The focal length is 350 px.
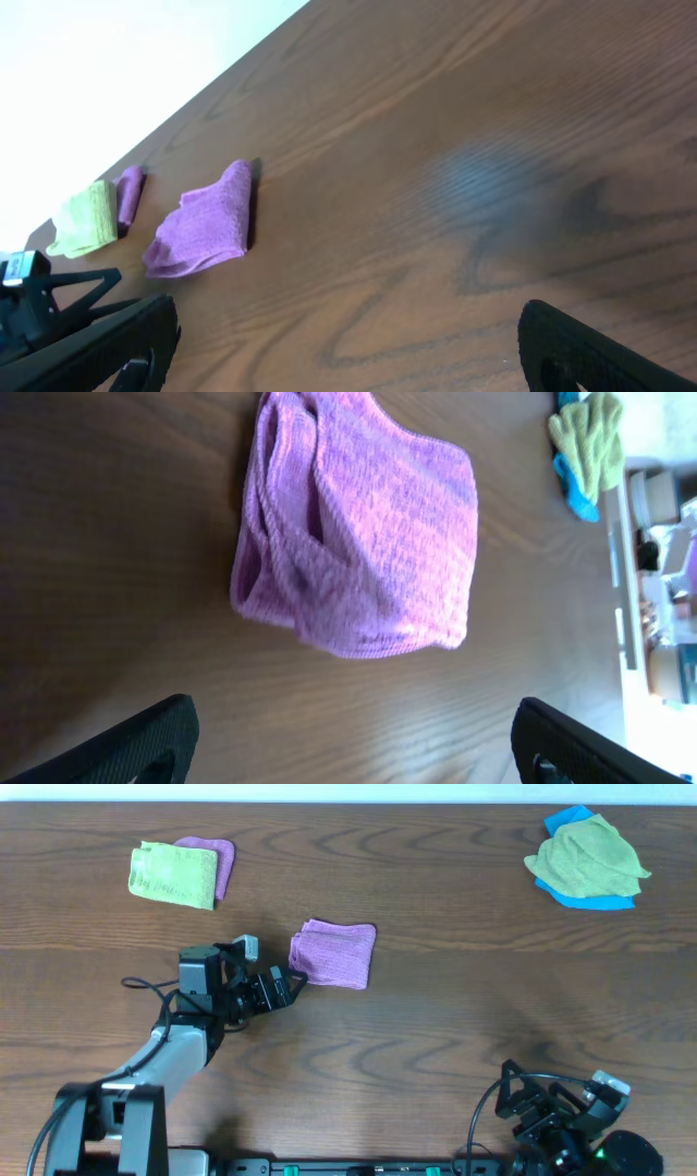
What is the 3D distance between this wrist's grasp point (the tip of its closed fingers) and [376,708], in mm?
105

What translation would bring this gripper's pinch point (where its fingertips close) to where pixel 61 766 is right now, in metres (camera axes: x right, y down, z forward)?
(-0.047, -0.004, -0.037)

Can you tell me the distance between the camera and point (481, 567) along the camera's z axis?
30.3 cm

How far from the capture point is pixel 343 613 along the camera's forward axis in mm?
118

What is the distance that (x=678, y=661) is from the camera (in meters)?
1.007

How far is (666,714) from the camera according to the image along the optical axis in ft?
3.875

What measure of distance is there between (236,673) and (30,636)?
6.4 centimetres

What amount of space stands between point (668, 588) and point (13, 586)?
5.078 ft

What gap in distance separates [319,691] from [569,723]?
4.40 inches

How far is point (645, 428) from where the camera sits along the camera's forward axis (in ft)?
2.865

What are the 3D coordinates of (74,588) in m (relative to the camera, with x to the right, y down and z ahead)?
(-0.082, 0.000, 0.104)

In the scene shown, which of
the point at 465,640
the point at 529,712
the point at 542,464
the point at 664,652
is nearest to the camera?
the point at 529,712

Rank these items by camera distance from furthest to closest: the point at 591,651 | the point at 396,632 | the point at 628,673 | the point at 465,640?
the point at 628,673 → the point at 591,651 → the point at 465,640 → the point at 396,632

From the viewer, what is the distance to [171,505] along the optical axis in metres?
0.125

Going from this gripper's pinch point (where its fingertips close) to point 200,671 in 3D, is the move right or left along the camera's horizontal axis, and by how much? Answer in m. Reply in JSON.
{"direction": "left", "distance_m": 0.054}

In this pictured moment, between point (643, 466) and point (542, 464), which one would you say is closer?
point (542, 464)

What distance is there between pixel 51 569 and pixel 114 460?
40mm

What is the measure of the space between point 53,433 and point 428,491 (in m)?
0.142

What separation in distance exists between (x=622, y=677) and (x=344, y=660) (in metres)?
0.887

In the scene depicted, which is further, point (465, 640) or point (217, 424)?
point (465, 640)

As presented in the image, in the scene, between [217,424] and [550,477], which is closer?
[217,424]

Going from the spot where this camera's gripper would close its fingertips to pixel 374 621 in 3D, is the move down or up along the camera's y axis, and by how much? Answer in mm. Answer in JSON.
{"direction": "up", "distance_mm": 22}

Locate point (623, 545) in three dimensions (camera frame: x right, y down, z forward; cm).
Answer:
(78.7, -12.7, 101.3)

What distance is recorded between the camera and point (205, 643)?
0.130m

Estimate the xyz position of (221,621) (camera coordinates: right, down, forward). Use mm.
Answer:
(-50, 12, 136)

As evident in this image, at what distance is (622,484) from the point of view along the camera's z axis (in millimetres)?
1025

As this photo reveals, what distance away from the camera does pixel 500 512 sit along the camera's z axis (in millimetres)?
345
